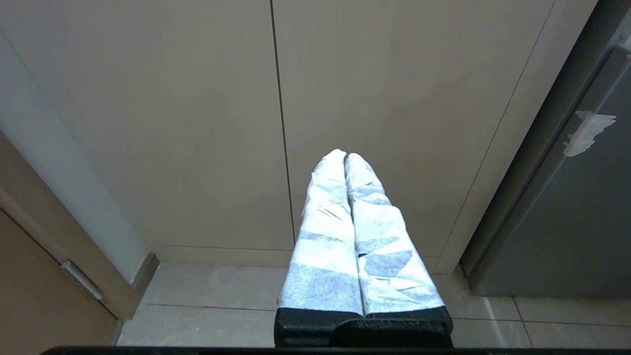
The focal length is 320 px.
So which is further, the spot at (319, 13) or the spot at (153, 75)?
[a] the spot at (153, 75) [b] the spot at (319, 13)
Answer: a
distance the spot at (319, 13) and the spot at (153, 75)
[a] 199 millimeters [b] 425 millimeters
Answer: b
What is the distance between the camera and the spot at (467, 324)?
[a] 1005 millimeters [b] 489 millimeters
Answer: a
